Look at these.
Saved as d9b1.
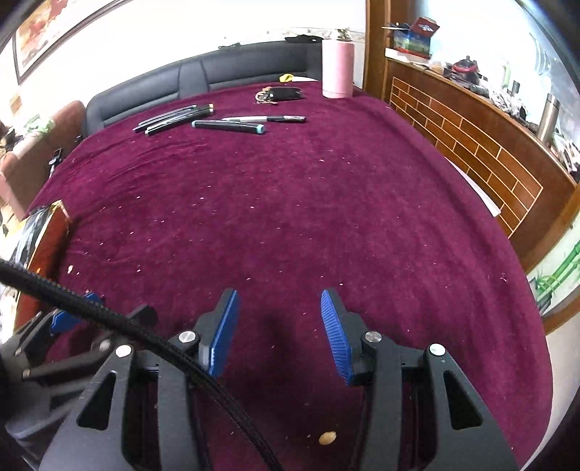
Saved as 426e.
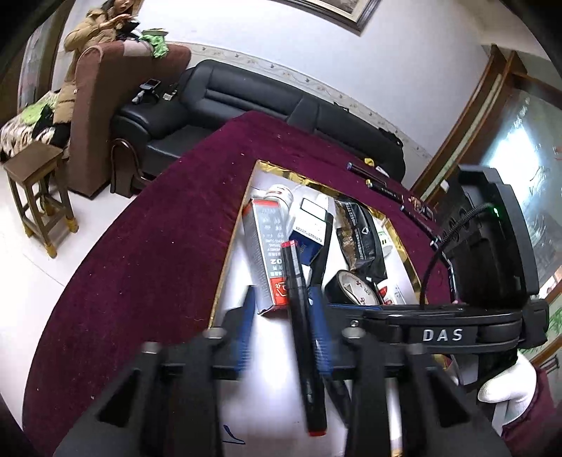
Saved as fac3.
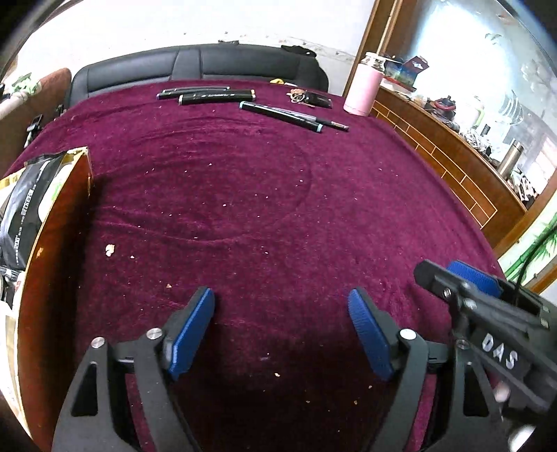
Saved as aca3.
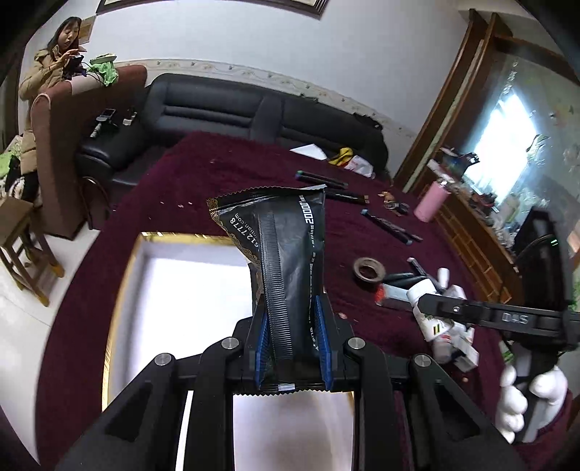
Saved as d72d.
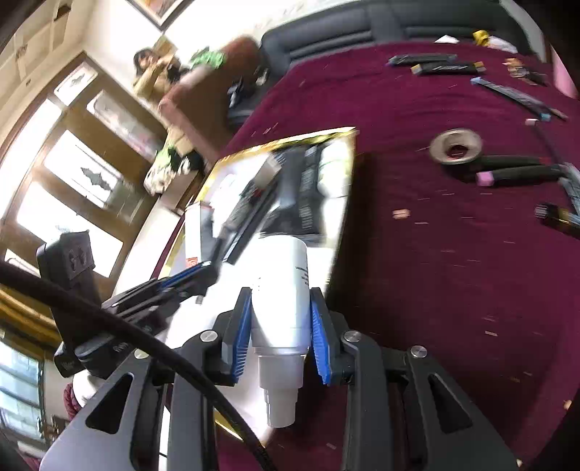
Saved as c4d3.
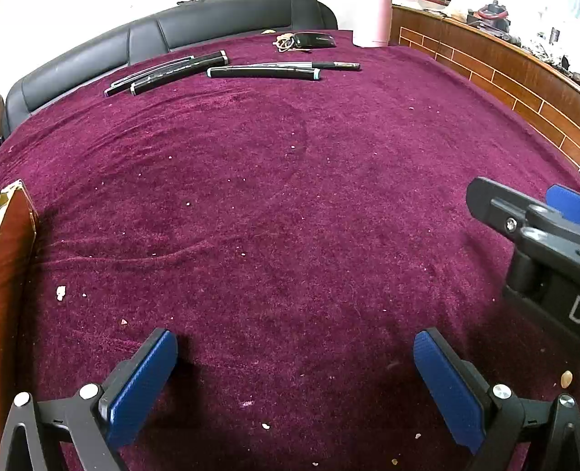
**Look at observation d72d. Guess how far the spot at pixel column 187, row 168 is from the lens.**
153.0 cm

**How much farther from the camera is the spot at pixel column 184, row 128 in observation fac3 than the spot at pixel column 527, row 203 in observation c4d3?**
17.4 cm

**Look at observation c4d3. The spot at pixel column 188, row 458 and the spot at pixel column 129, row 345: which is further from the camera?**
The spot at pixel column 129, row 345

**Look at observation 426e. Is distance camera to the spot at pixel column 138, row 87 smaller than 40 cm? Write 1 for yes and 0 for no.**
0

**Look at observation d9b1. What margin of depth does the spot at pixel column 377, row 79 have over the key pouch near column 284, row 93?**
67.0 cm

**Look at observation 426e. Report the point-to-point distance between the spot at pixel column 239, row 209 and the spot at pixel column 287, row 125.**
49.9 cm

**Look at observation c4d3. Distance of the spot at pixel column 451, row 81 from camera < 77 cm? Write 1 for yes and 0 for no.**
1

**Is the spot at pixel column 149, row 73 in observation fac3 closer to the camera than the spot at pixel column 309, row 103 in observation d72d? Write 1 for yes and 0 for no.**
0

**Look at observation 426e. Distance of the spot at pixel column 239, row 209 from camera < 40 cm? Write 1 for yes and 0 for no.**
1

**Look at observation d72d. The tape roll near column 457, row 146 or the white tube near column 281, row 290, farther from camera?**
The tape roll

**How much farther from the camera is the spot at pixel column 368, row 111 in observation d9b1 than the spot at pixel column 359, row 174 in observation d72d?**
11.3 cm

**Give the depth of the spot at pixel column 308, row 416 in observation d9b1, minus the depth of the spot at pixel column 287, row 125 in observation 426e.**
-51.0 cm

